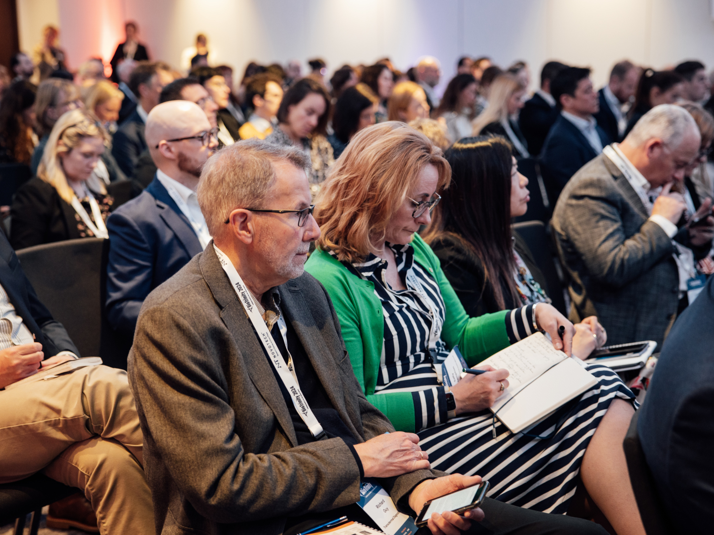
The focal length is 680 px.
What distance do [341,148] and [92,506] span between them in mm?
3785

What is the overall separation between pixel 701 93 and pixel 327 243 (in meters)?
5.89

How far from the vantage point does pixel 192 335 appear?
135 centimetres

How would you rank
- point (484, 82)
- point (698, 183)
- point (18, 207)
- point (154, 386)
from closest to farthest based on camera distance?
point (154, 386) → point (18, 207) → point (698, 183) → point (484, 82)

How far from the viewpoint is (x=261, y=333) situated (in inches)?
59.0

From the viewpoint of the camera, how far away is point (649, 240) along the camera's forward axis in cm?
286

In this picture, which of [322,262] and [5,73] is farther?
[5,73]

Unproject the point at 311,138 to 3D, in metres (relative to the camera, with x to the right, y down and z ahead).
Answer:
(-0.31, -0.89, 4.73)

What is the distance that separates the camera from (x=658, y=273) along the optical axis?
117 inches

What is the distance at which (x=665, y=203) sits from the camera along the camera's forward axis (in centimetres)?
294

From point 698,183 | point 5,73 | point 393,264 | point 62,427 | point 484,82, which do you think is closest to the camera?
point 62,427

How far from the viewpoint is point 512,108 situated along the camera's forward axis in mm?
6636

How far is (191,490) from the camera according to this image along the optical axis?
1.33 metres

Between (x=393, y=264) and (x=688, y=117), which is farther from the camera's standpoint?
(x=688, y=117)

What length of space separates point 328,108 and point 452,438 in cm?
324

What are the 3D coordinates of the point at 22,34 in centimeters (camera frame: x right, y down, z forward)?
(-826, -577, 1693)

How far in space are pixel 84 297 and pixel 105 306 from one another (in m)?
0.08

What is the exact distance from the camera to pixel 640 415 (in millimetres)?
1241

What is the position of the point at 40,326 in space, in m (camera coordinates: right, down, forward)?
(-1.02, 0.19, 2.20)

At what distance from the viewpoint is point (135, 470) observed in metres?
1.73

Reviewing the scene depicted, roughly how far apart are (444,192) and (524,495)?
1.13 m

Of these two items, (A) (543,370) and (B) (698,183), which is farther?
(B) (698,183)

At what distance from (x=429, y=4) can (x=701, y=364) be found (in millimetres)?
13128
